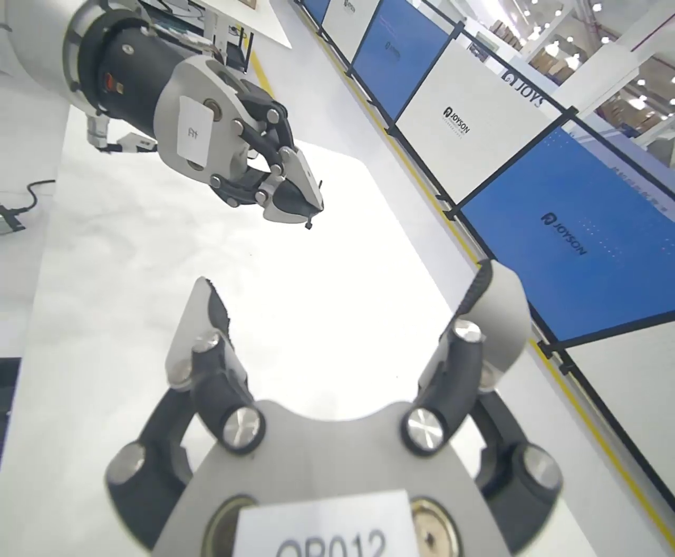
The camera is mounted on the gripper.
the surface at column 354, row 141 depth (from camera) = 224.4 cm
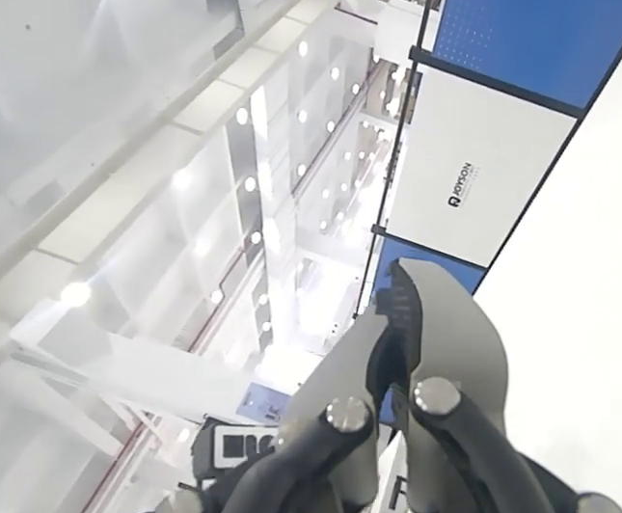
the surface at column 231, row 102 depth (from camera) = 564.4 cm
